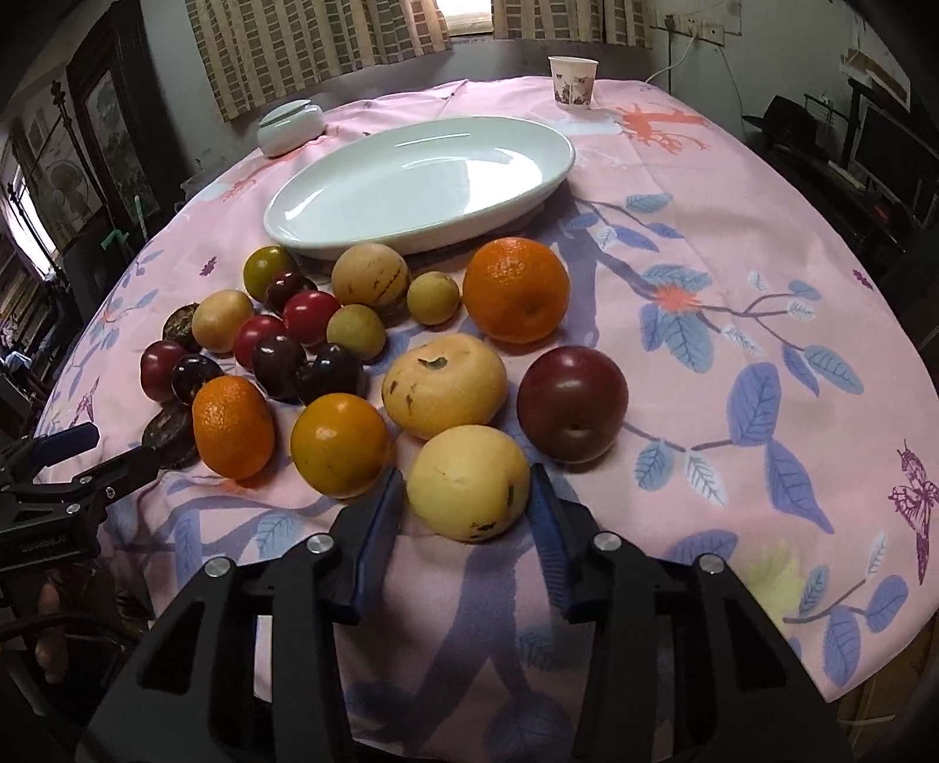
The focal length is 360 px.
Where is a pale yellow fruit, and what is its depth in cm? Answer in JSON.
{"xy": [468, 480], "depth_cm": 9.5}
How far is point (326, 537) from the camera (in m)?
0.077
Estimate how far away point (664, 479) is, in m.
0.113
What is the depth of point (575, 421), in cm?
10.6
